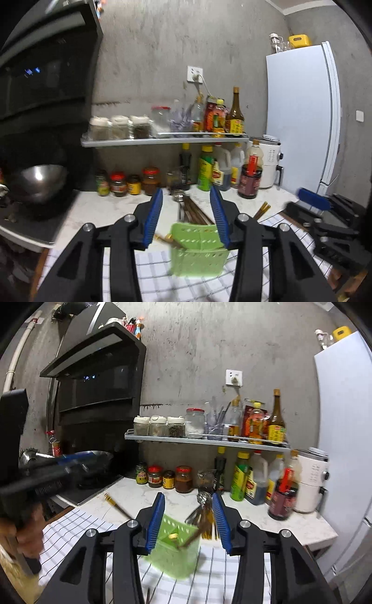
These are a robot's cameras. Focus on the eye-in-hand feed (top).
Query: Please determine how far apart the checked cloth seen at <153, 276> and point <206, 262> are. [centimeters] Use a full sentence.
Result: In the real scene, the checked cloth seen at <153, 276> and point <206, 262> are separated by 14.7 cm, point to point.
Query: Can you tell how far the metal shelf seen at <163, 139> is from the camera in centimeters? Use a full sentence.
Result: The metal shelf seen at <163, 139> sits 57.3 cm from the camera.
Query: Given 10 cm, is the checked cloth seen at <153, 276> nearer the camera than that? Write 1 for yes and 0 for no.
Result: 0
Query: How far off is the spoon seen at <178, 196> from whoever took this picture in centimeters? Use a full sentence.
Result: The depth of the spoon seen at <178, 196> is 65.2 cm.
